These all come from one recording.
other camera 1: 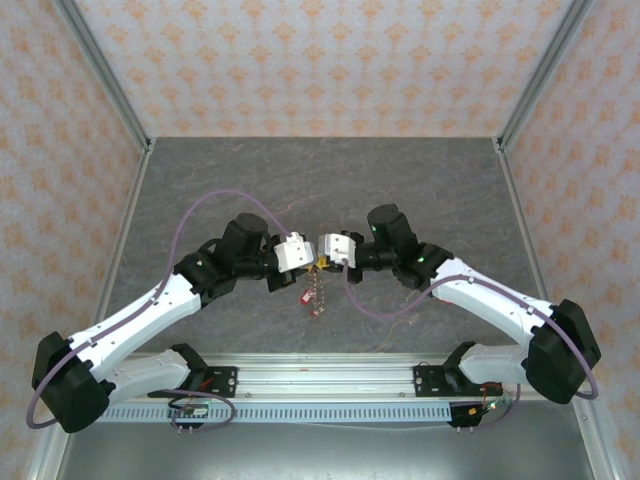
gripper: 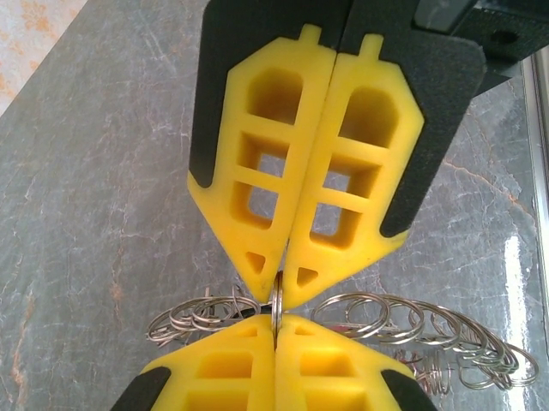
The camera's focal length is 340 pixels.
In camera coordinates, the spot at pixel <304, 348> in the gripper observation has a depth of 72 mm.
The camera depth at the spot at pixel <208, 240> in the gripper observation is 335 mm.
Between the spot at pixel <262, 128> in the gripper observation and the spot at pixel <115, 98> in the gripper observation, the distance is 486 mm.
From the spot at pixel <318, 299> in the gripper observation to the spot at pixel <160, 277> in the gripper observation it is 154 mm.
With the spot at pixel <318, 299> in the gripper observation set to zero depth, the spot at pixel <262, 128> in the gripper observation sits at -214 mm.
